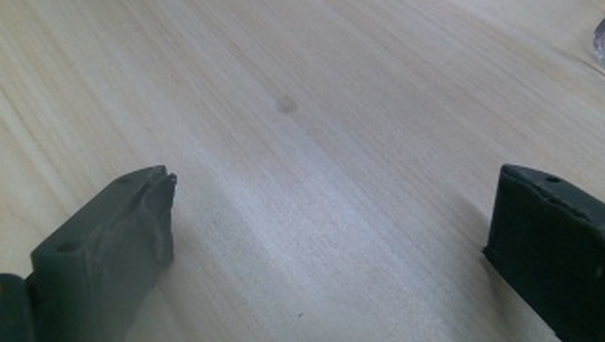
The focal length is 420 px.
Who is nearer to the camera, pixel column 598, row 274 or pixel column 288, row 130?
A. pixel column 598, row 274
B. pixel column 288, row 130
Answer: A. pixel column 598, row 274
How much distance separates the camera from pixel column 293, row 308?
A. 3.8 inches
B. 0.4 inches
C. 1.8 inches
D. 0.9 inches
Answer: A. 3.8 inches
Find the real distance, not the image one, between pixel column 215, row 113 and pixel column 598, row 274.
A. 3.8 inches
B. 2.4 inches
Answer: A. 3.8 inches
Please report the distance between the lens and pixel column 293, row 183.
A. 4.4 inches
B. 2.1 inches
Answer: A. 4.4 inches
